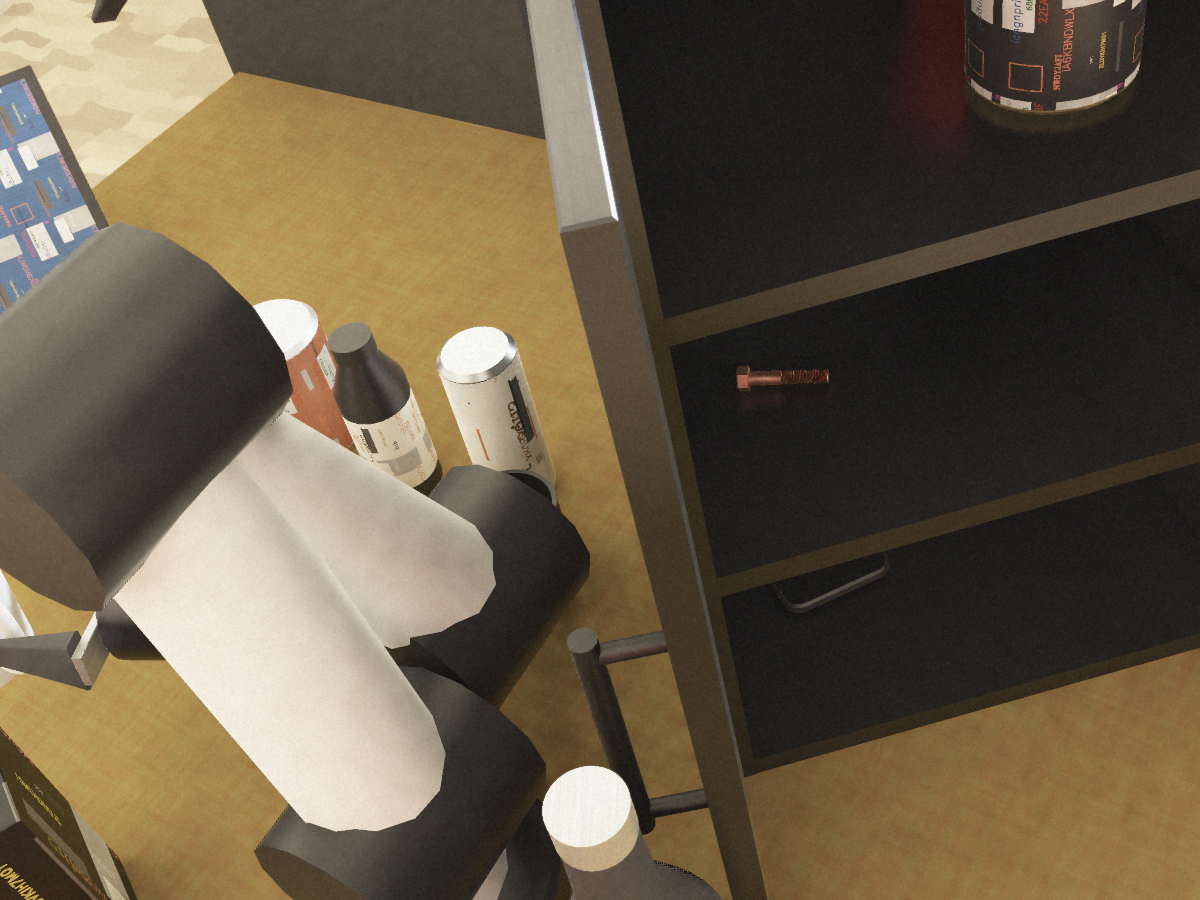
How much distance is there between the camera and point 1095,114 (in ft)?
1.941

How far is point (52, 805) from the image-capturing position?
745 mm

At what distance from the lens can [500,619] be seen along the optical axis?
0.734 metres

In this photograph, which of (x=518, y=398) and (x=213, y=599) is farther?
(x=518, y=398)

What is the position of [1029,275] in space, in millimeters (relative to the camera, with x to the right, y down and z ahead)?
(240, -98, 777)

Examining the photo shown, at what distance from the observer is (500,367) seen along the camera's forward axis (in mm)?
884

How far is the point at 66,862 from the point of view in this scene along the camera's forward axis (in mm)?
698

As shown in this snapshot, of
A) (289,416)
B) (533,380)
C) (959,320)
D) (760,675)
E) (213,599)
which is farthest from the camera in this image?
(533,380)

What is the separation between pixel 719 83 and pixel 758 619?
342mm

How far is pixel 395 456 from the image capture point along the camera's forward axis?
3.170 ft

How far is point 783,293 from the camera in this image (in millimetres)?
556

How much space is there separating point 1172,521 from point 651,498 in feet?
1.855

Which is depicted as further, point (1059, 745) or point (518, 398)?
point (518, 398)

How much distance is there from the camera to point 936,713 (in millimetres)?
794

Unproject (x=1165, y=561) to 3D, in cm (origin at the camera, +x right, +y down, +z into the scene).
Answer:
(33.8, 6.7, 82.9)

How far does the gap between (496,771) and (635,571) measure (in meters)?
0.253

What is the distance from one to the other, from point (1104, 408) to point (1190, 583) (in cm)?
17.9

